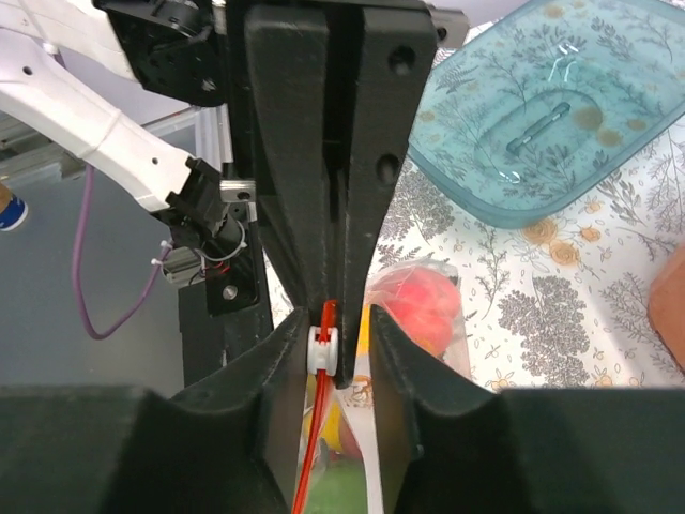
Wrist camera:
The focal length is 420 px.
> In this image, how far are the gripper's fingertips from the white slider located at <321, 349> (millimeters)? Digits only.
14
